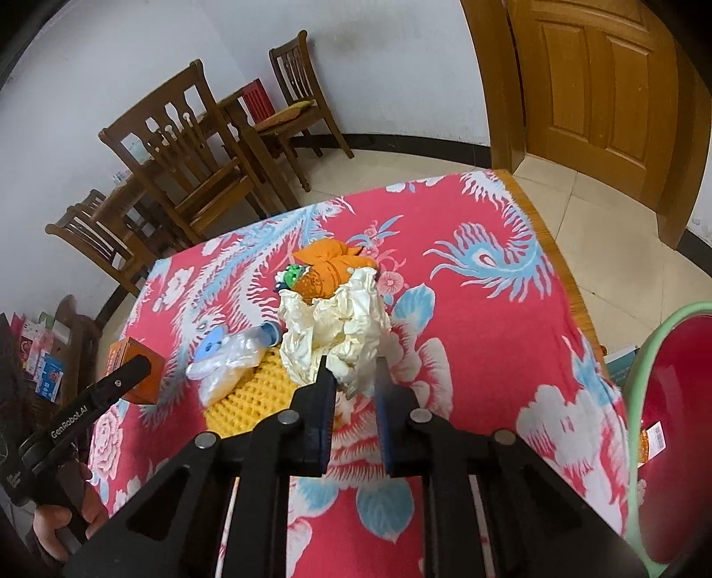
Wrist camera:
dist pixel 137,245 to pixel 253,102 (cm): 154.1
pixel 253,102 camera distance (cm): 167.0
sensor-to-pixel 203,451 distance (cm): 6.0
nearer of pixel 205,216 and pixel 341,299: pixel 341,299
